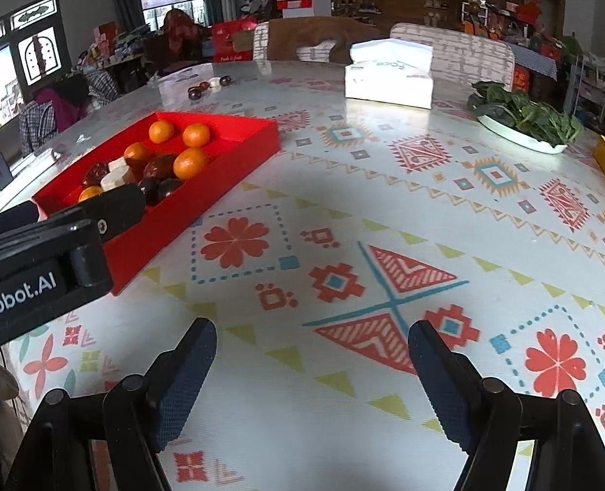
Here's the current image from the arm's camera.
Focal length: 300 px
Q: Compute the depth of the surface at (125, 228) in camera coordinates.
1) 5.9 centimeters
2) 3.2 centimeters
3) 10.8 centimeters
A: 3)
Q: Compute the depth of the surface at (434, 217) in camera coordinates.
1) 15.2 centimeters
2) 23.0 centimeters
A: 2)
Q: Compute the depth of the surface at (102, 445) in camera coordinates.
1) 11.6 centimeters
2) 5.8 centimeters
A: 1)
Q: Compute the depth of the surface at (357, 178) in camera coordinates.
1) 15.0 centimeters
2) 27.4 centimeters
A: 2)
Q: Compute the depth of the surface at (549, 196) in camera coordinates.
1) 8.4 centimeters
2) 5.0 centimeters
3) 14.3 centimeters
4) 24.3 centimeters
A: 4)
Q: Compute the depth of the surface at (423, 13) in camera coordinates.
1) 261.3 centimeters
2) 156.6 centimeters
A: 1)
